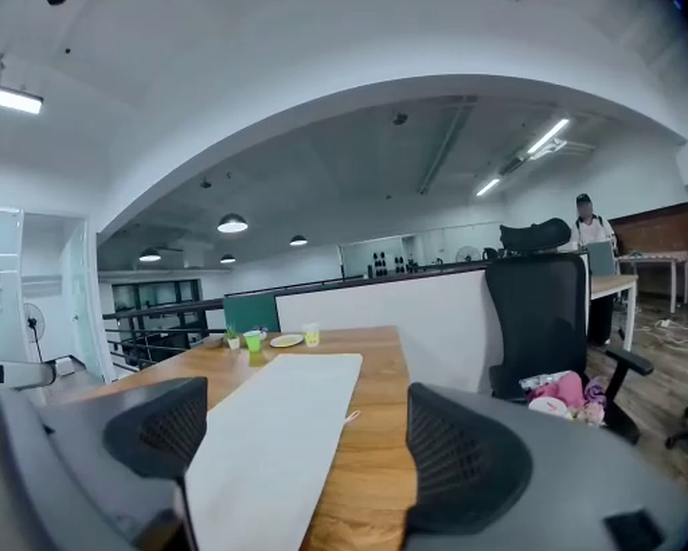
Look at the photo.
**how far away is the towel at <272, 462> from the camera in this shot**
0.23 m

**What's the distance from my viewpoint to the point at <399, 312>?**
0.96 m

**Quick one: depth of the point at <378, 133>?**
3.02 m

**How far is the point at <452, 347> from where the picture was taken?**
0.93 m

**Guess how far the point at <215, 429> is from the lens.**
0.30 m

